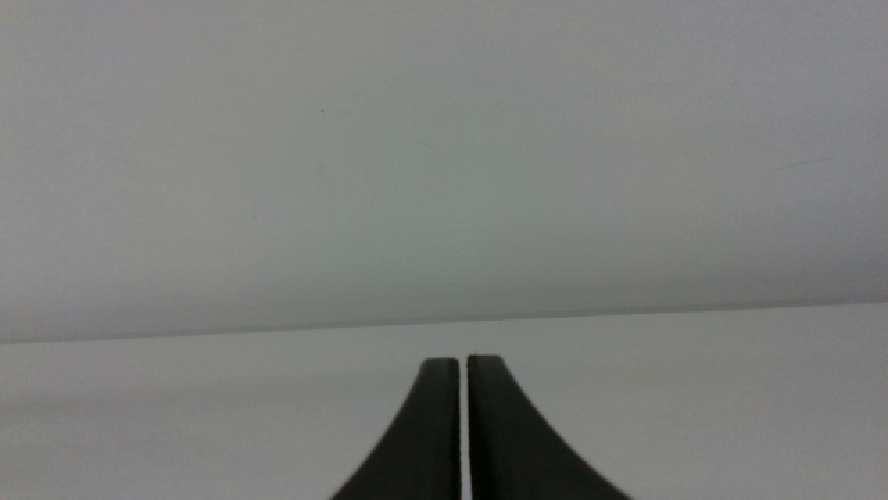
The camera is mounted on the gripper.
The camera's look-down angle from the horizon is 22 deg.
